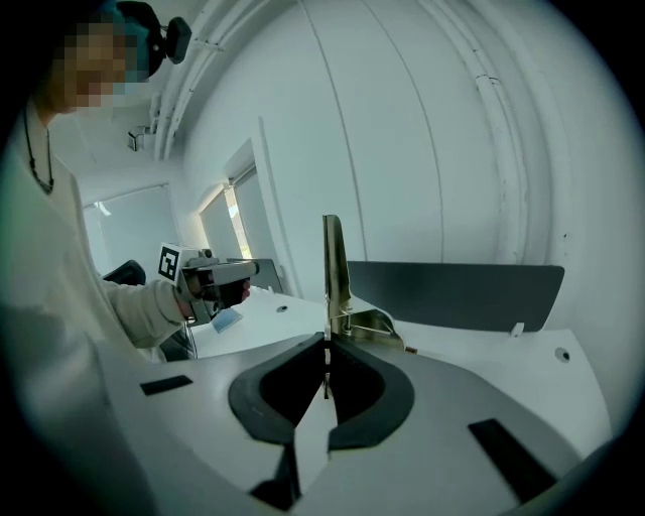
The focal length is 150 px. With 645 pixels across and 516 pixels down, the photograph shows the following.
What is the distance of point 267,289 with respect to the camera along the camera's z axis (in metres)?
1.030

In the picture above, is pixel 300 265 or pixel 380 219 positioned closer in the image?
pixel 380 219

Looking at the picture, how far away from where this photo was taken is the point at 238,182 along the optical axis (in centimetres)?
124.9

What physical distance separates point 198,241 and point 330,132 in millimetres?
2703

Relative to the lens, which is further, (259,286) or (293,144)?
(259,286)

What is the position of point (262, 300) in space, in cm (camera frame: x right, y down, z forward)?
(-39.4, 28.0, 93.1)

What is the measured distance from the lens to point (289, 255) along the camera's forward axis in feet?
3.008

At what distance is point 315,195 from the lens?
26.76 inches

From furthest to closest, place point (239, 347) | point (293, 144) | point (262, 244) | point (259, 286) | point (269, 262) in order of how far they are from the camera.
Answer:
point (262, 244), point (259, 286), point (269, 262), point (293, 144), point (239, 347)

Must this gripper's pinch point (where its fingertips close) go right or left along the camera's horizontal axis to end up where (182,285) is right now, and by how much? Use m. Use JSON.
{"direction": "left", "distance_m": 0.234}

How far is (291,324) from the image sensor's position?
667mm

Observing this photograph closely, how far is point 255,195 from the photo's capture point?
116.2 cm

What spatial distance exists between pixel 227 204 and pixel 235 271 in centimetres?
157.3

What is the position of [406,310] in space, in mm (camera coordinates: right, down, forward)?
(305, 195, 501)

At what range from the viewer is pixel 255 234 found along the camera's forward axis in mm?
1353

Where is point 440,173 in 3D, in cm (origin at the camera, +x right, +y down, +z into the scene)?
(39.0, -27.9, 39.2)

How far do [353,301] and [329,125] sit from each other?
720 millimetres

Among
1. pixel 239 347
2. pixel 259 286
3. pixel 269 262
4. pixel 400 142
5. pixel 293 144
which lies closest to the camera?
pixel 400 142

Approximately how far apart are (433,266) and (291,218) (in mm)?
698

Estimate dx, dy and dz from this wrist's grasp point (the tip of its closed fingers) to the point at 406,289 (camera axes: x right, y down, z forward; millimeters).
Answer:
(289, 55, 366)

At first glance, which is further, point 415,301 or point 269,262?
point 269,262

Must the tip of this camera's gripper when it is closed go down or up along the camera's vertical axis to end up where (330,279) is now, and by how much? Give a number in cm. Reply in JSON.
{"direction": "up", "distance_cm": 3.6}

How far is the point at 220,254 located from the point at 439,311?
8.251 feet

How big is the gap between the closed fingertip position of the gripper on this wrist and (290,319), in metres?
0.656

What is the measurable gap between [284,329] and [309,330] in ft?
0.404

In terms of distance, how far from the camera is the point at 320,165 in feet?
2.008

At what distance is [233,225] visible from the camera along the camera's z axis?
58.04 inches
